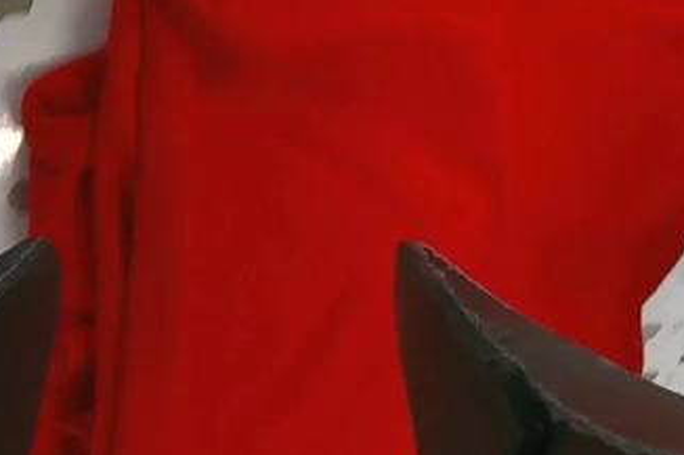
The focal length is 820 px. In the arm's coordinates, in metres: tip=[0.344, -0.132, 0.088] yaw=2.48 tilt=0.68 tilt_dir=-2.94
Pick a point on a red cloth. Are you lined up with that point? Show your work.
Red cloth: at (290, 112)
Going straight down, the gripper lands at: (114, 144)
Gap right in the image ~ 0.048 m
Gap up in the image ~ 0.002 m
Image right, in the arm's axes = (cos(yaw), sin(yaw)) = (cos(2.48), sin(2.48)) = (-0.789, 0.614)
Image up, in the arm's axes = (-sin(yaw), cos(yaw)) = (-0.614, -0.789)
Move = gap right * image right + gap up * image up = 0.048 * (-0.789, 0.614) + 0.002 * (-0.614, -0.789) = (-0.039, 0.028) m
Goal = tip + move = (0.344, -0.132) + (-0.039, 0.028) = (0.305, -0.104) m
Length of the move = sqrt((-0.039)**2 + 0.028**2) = 0.048 m
Lined up (within 0.02 m)? 0.048 >= 0.02, so no
